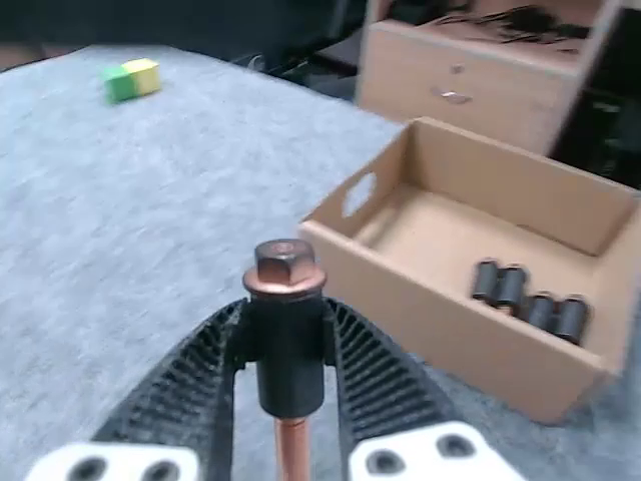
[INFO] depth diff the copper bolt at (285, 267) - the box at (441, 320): -14.4cm
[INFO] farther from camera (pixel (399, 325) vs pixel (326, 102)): pixel (326, 102)
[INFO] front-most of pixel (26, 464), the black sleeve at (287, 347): the black sleeve at (287, 347)
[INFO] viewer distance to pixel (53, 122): 49.7cm
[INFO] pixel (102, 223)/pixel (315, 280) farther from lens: pixel (102, 223)
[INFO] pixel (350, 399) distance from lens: 9.3cm
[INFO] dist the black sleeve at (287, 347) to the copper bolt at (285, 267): 2.2cm
